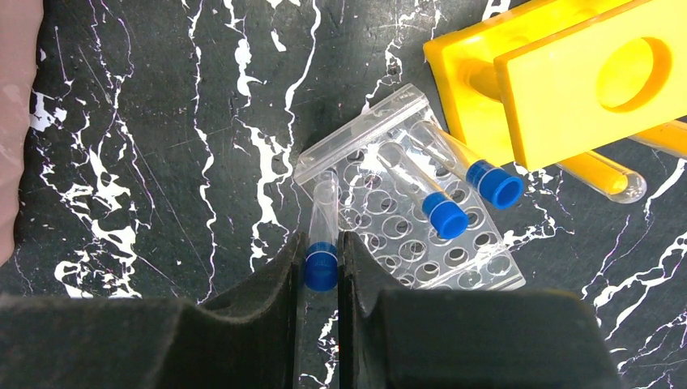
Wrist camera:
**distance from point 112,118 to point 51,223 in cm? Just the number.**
8.9

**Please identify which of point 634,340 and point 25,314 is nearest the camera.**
point 25,314

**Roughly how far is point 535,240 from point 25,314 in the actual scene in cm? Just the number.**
26.1

